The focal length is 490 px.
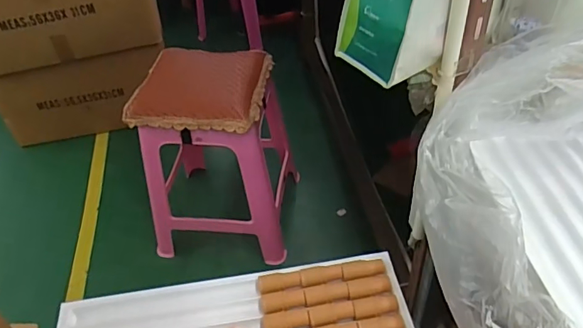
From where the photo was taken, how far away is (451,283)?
1.523 feet

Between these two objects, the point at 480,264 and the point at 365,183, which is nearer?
the point at 480,264

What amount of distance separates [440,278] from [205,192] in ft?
3.952

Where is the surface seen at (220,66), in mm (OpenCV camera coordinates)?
(-172, -236, 1199)

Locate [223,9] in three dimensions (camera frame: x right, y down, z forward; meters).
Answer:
(-0.296, -0.676, 2.166)

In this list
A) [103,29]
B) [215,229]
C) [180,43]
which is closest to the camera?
[215,229]

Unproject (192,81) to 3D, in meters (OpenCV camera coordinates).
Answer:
(-0.234, -0.195, 1.167)

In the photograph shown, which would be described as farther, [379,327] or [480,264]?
[379,327]

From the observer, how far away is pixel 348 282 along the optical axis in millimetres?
653

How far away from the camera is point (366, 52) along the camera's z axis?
0.598 metres

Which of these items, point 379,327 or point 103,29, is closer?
point 379,327

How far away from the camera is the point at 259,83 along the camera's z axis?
114.9 centimetres

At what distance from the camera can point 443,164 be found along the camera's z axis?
1.842 ft

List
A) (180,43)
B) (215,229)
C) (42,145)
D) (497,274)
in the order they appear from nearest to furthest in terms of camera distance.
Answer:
(497,274), (215,229), (42,145), (180,43)

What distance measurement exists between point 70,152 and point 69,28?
470 millimetres

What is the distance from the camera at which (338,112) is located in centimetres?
161.0

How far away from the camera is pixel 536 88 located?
1.662 feet

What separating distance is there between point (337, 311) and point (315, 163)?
3.301 ft

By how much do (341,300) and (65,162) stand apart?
1358mm

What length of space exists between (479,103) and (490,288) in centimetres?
21.2

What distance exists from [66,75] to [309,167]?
2.738 feet

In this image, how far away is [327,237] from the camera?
142.9 centimetres

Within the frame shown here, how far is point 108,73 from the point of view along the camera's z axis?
1.628 meters
